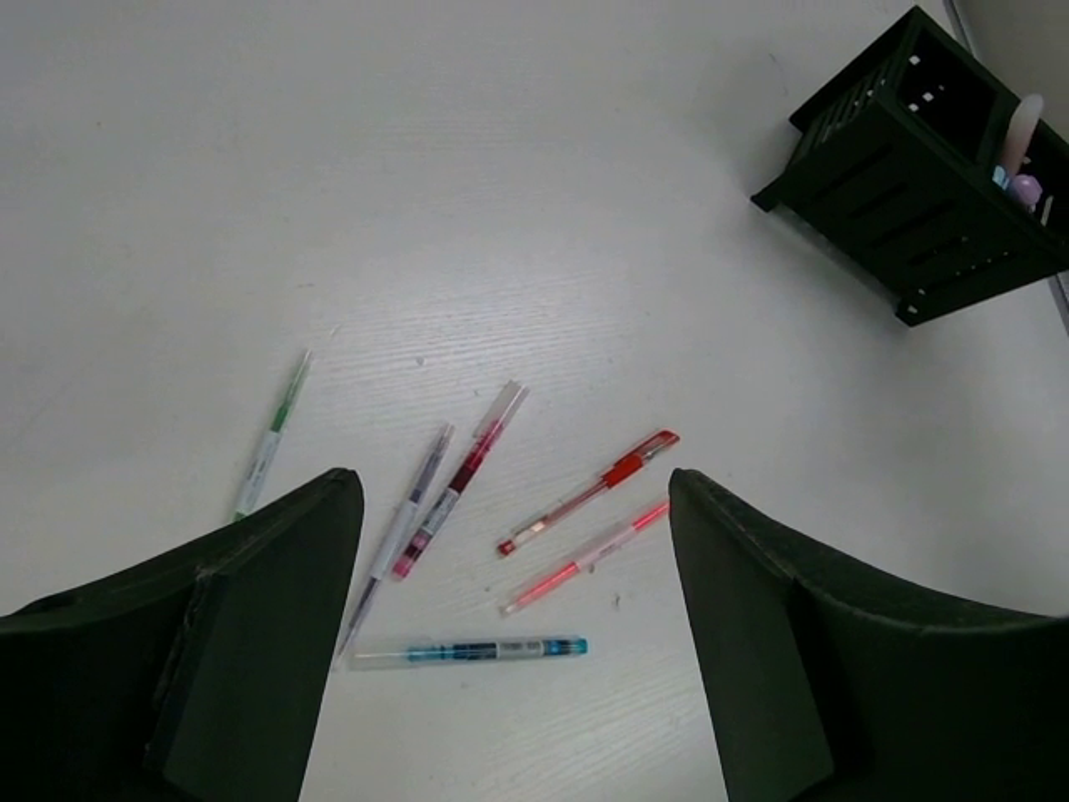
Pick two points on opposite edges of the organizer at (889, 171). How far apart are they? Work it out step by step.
Actual span ≈ 22.0 cm
Edge pixels: (820, 90), (1032, 281)
Apparent span = √((1032 - 820)² + (281 - 90)²) = 285 px
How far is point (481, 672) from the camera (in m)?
0.39
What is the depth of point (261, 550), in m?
0.10
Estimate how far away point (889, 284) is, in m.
0.54
